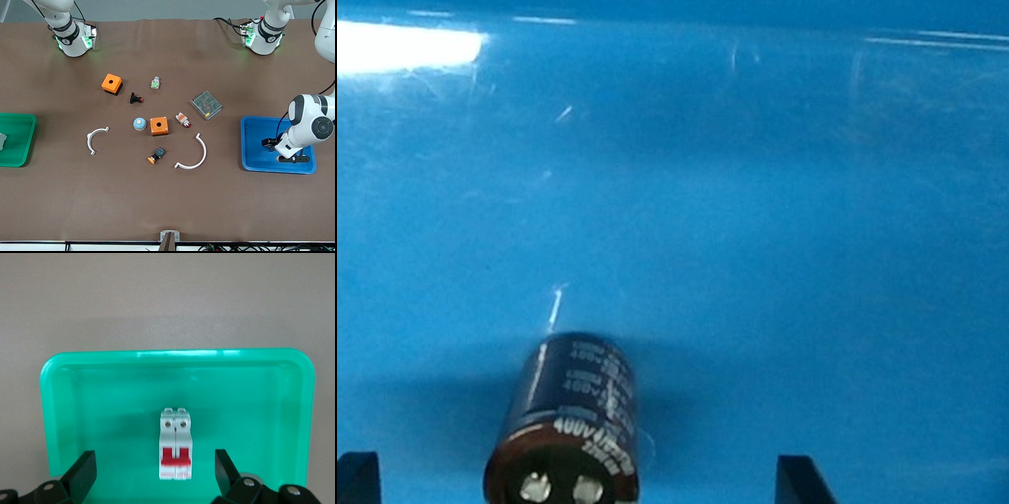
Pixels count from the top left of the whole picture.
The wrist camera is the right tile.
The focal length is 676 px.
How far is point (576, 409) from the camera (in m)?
0.14
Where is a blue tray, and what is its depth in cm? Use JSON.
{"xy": [892, 164], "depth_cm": 16.1}
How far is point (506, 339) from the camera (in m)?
0.17
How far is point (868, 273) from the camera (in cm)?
16.8
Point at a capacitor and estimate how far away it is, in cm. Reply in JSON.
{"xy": [567, 446], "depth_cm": 12.8}
